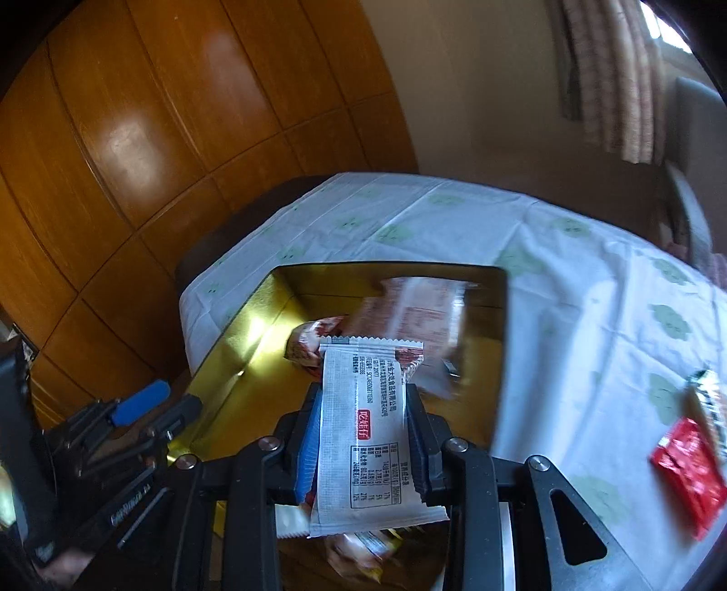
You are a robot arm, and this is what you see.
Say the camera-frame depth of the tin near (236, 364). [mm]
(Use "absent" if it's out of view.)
The tin near (236, 364) has a depth from the camera of 304 millimeters.
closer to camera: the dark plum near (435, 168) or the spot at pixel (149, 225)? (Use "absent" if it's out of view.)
absent
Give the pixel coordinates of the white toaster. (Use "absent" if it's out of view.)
absent
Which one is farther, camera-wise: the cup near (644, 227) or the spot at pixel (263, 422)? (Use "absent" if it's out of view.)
absent
